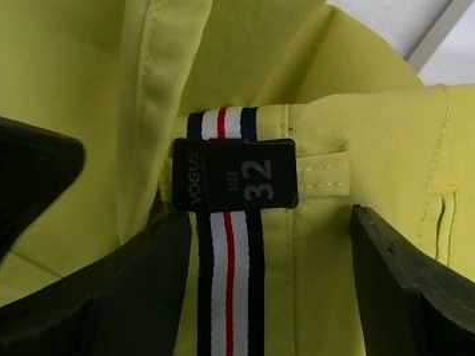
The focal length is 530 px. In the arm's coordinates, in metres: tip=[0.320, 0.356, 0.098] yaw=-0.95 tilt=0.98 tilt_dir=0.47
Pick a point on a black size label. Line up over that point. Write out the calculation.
Black size label: at (235, 176)
Spot straight below the gripper: (269, 221)
Gap right in the picture ≈ -0.011 m
Gap up in the picture ≈ 0.012 m
Picture right, in the arm's axes = (cos(yaw), sin(yaw)) = (cos(-0.95), sin(-0.95)) = (0.582, -0.813)
Picture up, in the arm's axes = (-sin(yaw), cos(yaw)) = (0.813, 0.582)
Move = gap right × picture right + gap up × picture up = -0.011 × (0.582, -0.813) + 0.012 × (0.813, 0.582) = (0.003, 0.016) m
Goal = tip + move = (0.320, 0.356) + (0.003, 0.016) = (0.323, 0.372) m
Length of the move = √(0.003² + 0.016²) = 0.016 m
Lined up before moving (within 0.02 m)? 0.016 < 0.02, so yes
